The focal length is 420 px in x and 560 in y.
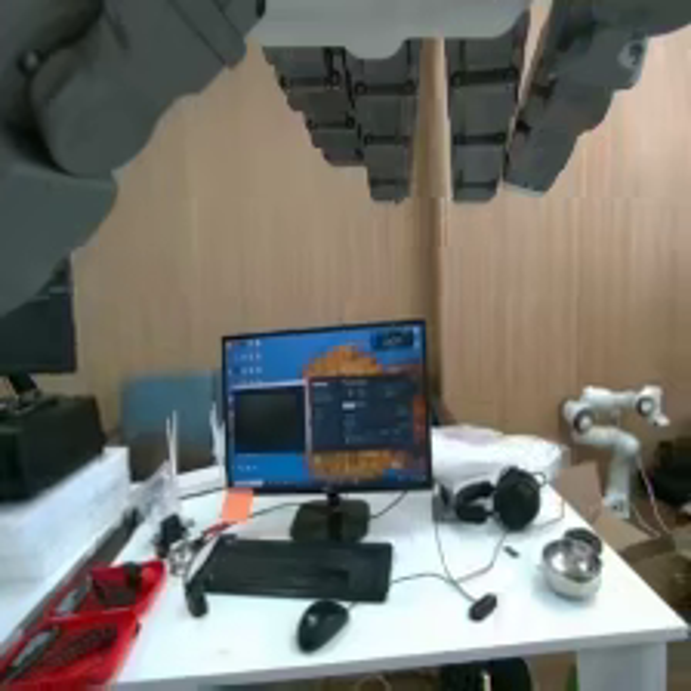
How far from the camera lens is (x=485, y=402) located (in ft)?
8.548

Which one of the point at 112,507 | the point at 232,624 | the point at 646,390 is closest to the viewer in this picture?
the point at 232,624

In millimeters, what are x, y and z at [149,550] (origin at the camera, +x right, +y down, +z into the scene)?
(-514, 400, 1077)

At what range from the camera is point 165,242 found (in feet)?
8.891

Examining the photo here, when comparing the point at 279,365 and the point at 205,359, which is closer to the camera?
the point at 279,365

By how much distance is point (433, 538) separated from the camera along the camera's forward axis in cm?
102.7

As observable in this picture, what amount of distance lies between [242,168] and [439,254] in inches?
51.52

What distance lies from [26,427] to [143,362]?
1.840m

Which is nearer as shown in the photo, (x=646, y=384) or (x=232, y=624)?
(x=232, y=624)

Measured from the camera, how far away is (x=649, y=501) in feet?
8.809

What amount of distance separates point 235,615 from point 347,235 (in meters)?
2.108

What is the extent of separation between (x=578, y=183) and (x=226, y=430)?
2.442 meters

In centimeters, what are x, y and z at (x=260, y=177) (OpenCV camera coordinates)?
(-56.9, -79.9, 268.9)

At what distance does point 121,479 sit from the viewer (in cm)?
131.9

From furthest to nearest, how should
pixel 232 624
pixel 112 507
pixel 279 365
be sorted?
pixel 112 507, pixel 279 365, pixel 232 624

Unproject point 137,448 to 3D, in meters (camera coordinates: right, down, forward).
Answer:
(-1.227, 0.456, 2.424)

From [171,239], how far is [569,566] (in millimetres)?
2599

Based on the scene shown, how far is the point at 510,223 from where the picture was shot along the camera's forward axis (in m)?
2.556

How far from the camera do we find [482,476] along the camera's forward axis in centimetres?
115.7

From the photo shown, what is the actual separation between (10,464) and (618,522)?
2.411m

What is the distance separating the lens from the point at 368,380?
108.5 centimetres

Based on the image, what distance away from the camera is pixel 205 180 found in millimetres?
2686

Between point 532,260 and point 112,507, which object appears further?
point 532,260
